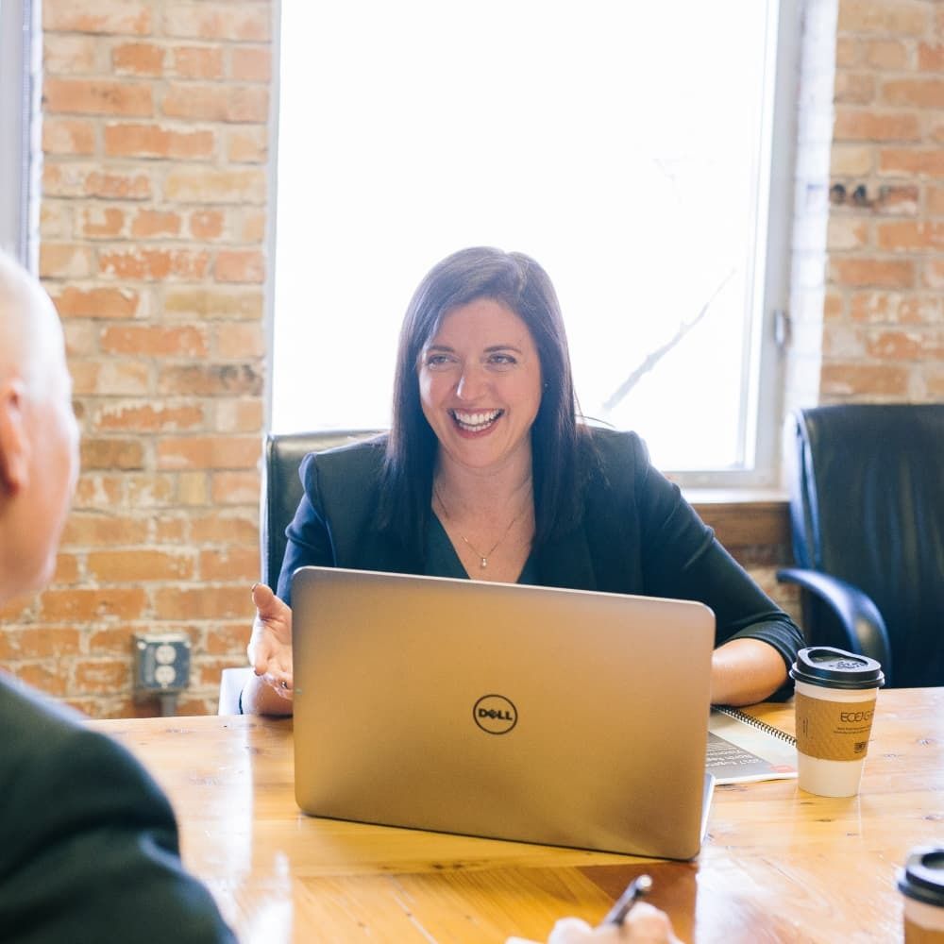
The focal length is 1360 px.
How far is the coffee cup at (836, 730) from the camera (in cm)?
144.9
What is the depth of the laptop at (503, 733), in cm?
128.3
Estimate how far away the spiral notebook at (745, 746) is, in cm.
160.5
